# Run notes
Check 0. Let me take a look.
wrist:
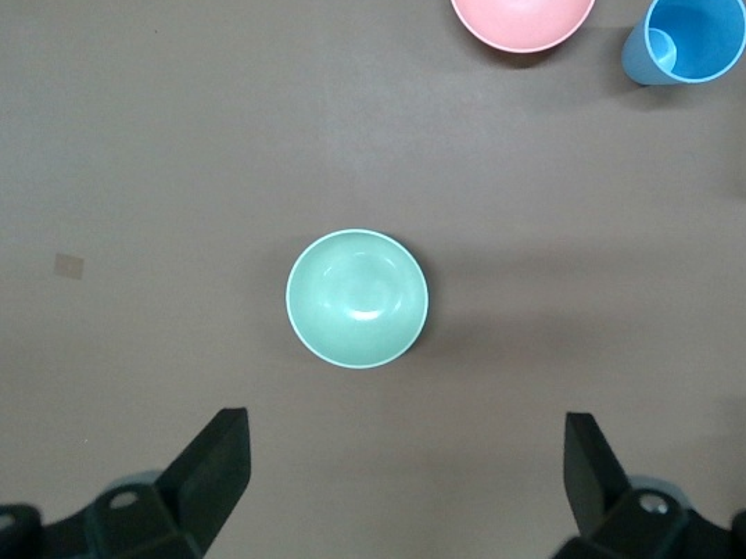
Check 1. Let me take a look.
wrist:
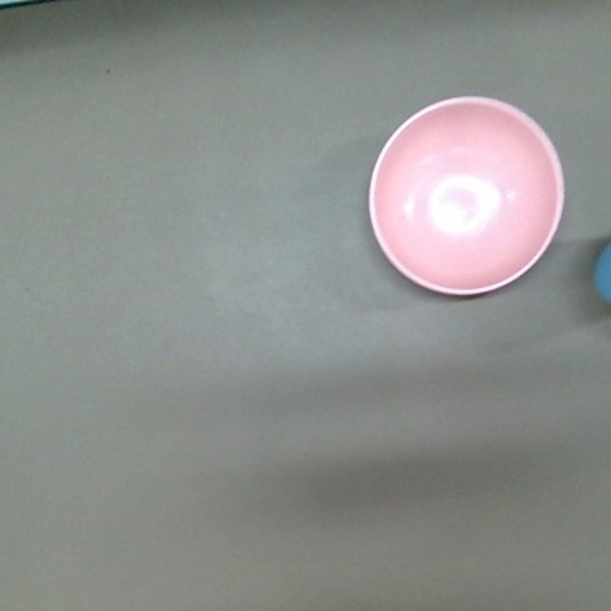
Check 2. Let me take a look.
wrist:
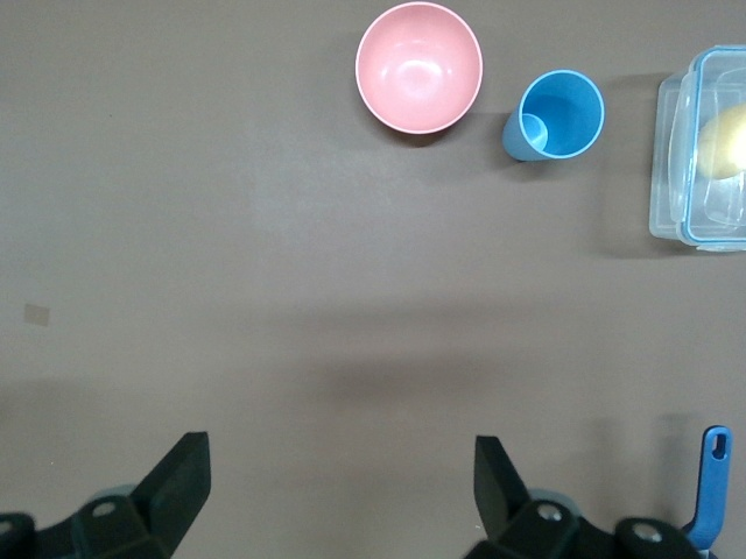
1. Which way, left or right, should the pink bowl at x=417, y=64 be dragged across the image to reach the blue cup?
Right
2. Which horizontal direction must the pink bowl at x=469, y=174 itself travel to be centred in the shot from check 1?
Left
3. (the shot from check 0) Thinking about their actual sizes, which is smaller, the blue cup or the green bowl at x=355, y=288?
The blue cup
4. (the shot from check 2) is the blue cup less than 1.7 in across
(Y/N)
N
